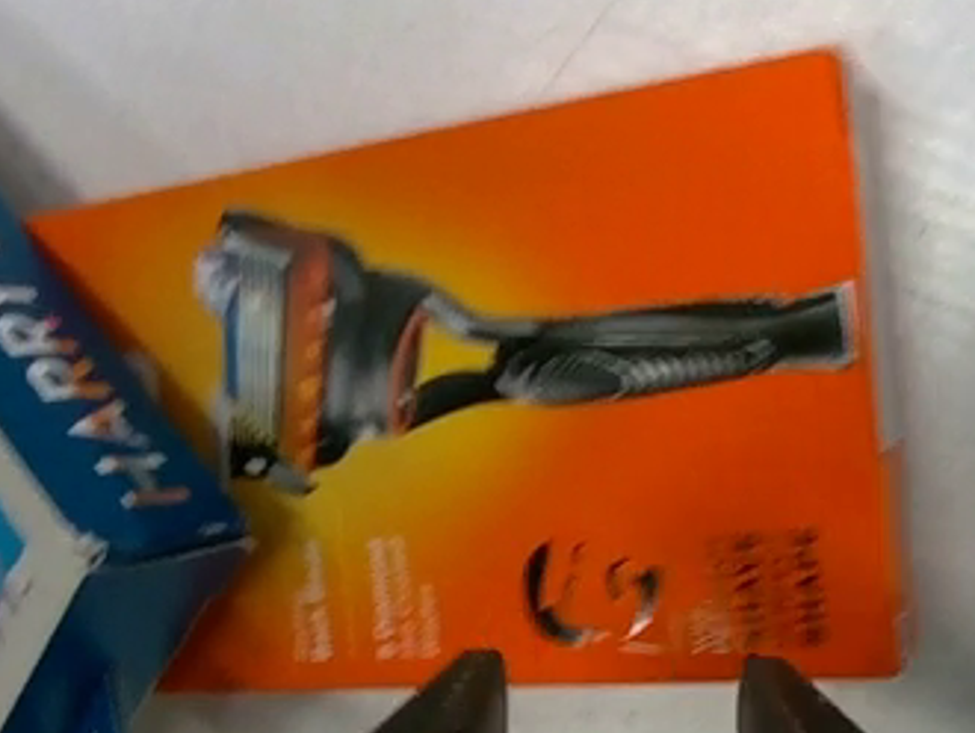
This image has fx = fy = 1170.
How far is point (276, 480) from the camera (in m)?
0.219
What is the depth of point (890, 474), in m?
0.180
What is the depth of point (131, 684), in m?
0.210
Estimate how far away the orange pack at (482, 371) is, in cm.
20.1
